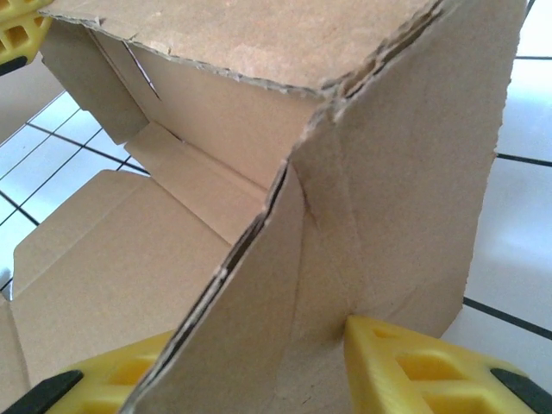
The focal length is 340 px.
Depth to the raised end wall @ (405, 172), please. Give it in cm. -> 7.5
distance camera point (72, 17)
Give it in cm. -> 15.3
Find the distance between point (434, 241) and the camera. Give it in cm. -> 10.4
Between point (417, 261) and point (445, 348), what's closest to the camera? -> point (445, 348)
Tell me how far into the scene point (70, 79) sits, measured from the camera. Give it in cm. -> 28.6
